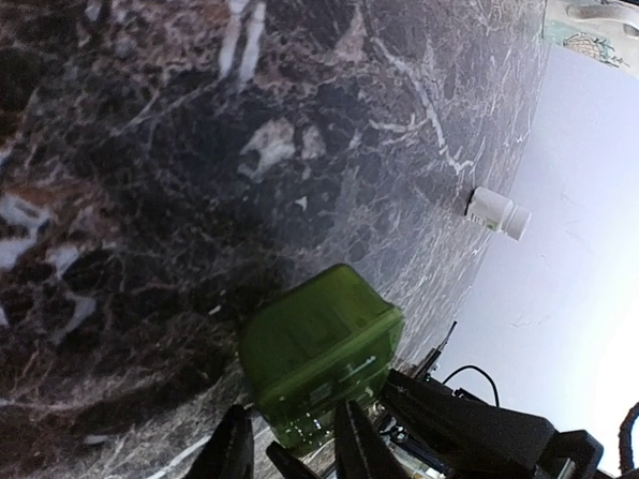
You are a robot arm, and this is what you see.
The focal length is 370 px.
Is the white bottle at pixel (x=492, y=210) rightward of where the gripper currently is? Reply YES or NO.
YES.
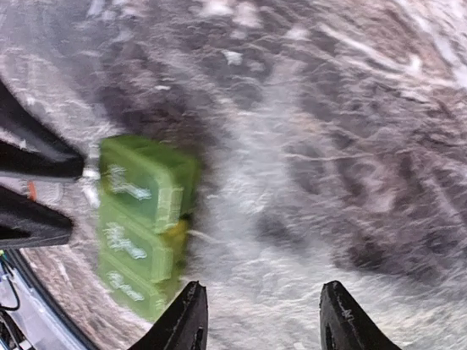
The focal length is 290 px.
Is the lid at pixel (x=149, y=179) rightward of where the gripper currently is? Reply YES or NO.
NO.
